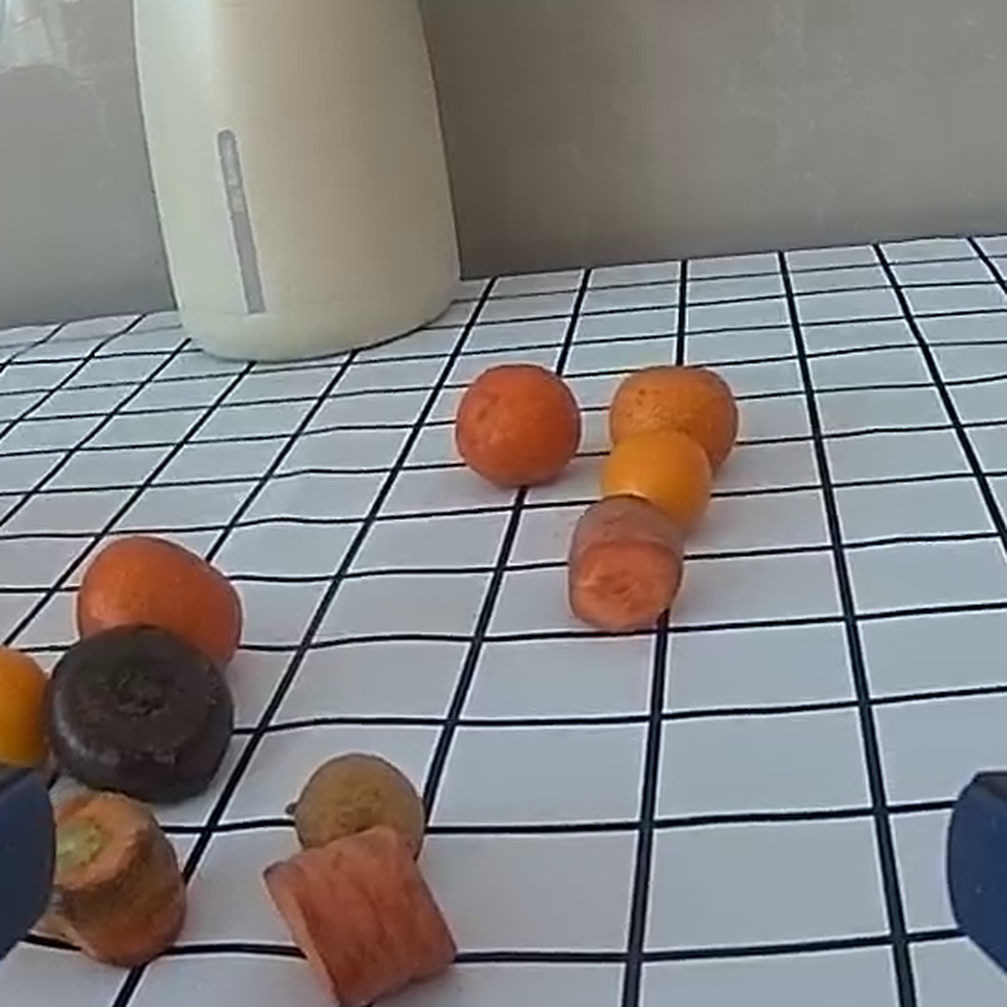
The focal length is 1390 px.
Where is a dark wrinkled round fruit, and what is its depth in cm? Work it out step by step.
Pixel: (138, 713)
Edge pixels: (49, 686), (231, 738)
Size in pixels = √((231 - 49)² + (738 - 686)²) = 189 px
True size ≈ 4.3 cm
Distance from the camera = focal length · true size / size in pixels = 1390 · 4.3 / 189 = 31.6 cm
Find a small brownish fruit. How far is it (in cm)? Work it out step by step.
Pixel: (360, 802)
Edge pixels: (297, 799), (422, 803)
Size in pixels = √((422 - 297)² + (803 - 799)²) = 125 px
True size ≈ 2.4 cm
Distance from the camera = focal length · true size / size in pixels = 1390 · 2.4 / 125 = 26.7 cm
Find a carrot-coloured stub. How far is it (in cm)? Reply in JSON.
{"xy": [625, 564], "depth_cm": 33.4}
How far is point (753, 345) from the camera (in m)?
0.537
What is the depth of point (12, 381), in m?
0.627
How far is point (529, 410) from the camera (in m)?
0.424
